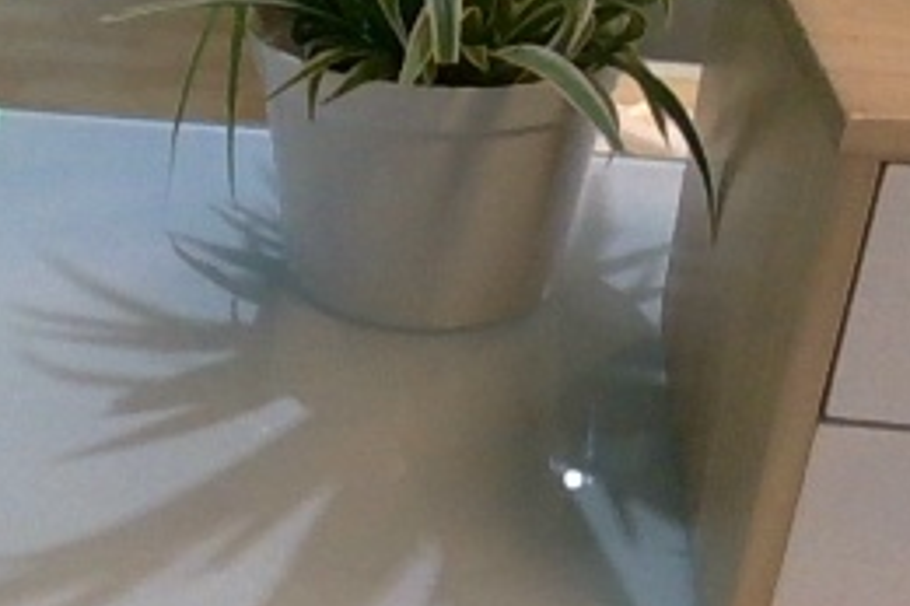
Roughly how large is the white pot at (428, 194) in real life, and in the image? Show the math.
Physical size ≈ 13.9 cm
Opposite edges: (277, 179), (568, 220)
Size in the image = sqrt((568 - 277)^2 + (220 - 179)^2) = 294 px
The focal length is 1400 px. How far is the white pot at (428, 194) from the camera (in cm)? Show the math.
Distance from the camera = focal length * physical size / size in the image = 1400 * 13.9 / 294 = 66.2 cm
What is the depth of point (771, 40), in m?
0.461
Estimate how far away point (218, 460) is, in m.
0.588
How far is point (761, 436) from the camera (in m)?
0.418
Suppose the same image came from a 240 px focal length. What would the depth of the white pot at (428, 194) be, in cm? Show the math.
Distance from the camera = focal length * physical size / size in the image = 240 * 13.9 / 294 = 11.3 cm
